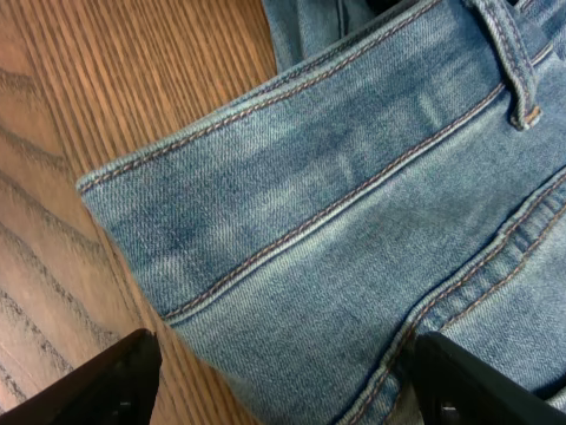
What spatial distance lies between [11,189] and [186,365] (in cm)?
8.7

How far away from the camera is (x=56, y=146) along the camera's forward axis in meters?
0.136

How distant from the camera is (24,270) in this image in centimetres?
13.0

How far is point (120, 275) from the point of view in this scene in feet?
0.453

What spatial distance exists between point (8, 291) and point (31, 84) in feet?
0.237

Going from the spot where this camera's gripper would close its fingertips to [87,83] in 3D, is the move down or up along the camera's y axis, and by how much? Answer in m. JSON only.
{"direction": "up", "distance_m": 0.082}

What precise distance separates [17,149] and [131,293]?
0.064 m

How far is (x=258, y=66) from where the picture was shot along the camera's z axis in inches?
6.16

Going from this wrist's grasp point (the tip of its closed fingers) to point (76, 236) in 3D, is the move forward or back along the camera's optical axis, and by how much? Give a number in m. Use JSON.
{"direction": "forward", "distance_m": 0.040}

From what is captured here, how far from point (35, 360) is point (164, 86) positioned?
10.7 centimetres

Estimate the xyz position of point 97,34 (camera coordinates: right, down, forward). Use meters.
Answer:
(-0.069, -0.066, 0.142)

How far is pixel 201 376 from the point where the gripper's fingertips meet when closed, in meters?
0.063

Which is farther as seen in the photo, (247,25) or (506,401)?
(247,25)

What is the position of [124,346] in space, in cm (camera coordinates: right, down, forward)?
(-3.3, 2.8, 8.1)

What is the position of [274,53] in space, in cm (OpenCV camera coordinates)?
(-0.4, -6.6, 15.9)

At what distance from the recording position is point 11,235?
130 millimetres

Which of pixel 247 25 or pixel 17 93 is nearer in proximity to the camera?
pixel 17 93

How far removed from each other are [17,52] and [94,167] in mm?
48

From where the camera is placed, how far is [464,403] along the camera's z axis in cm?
7.0

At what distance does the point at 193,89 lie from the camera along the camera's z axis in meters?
0.149

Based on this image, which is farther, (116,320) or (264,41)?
(264,41)

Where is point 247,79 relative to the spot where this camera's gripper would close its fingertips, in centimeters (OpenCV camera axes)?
(-1.5, -8.8, 6.0)

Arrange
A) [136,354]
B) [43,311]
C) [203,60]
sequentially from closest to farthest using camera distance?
[136,354]
[43,311]
[203,60]

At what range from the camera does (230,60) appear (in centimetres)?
15.4

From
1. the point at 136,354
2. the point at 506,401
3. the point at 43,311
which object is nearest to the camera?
the point at 506,401

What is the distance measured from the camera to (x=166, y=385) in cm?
13.9
